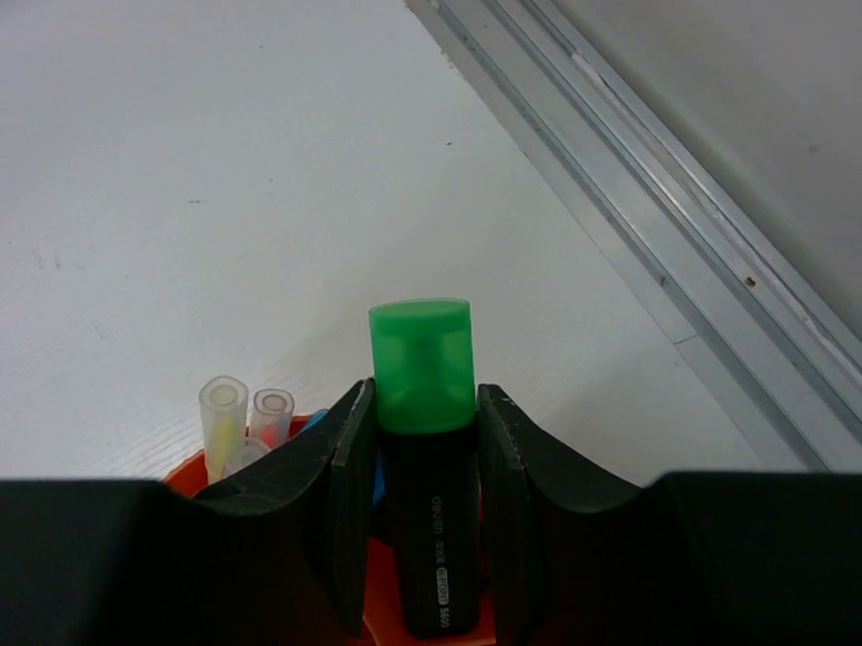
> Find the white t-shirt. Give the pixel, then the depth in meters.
I can't find the white t-shirt in this picture.
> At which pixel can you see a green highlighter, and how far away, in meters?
(420, 347), 0.13 m
